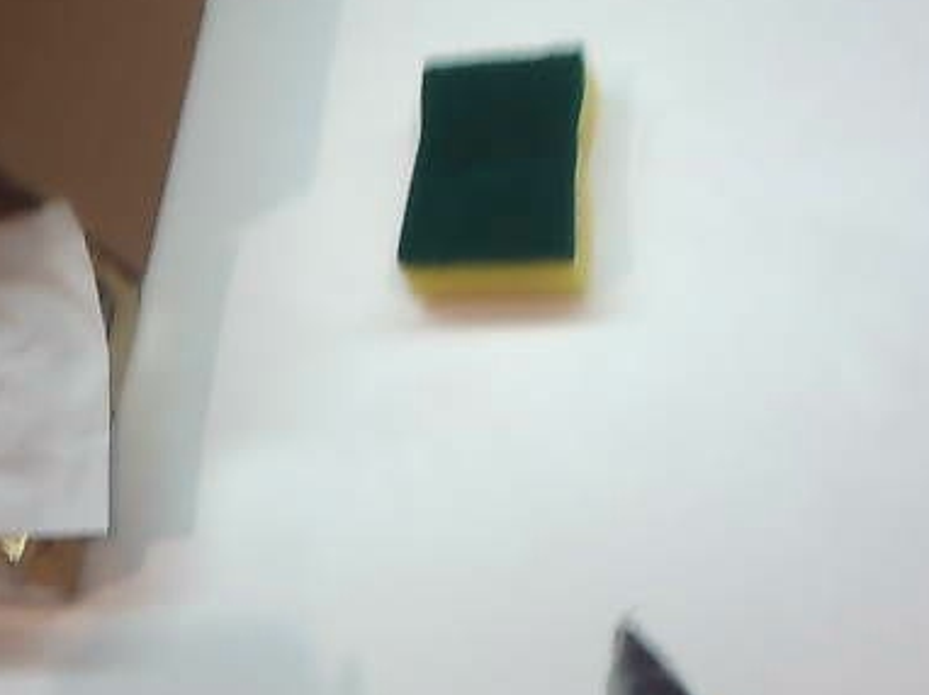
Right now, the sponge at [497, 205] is 338 millimetres from the gripper tips.
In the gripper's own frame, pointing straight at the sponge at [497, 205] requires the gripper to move down.
